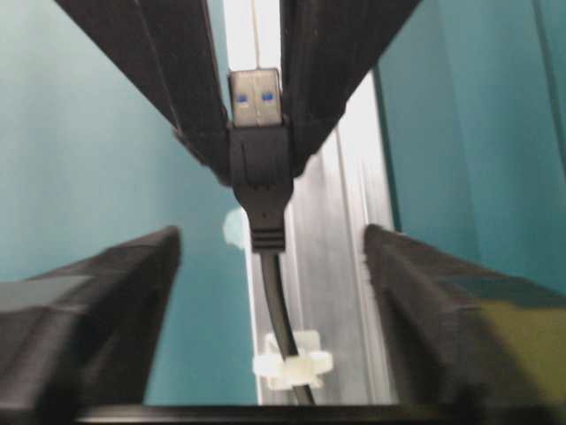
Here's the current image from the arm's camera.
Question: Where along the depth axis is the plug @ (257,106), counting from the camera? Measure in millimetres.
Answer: 147

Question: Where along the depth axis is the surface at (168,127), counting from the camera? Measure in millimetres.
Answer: 263

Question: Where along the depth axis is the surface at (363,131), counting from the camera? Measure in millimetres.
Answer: 245

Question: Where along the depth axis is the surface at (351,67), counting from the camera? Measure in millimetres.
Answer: 99

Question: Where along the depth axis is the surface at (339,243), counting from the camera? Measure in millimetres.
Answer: 234

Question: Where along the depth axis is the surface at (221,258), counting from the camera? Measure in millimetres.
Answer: 251

